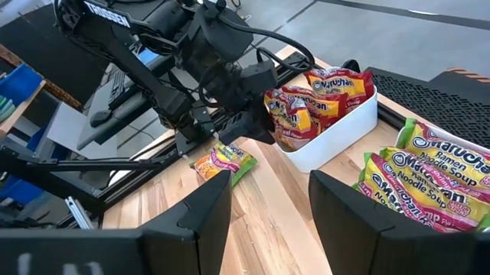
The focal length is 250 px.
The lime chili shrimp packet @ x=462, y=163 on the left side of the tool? nope
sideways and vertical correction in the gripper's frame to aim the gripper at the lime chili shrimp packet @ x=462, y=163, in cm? 23.3 cm right and 6.9 cm down
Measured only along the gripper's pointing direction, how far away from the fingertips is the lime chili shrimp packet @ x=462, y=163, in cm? 15.6 cm
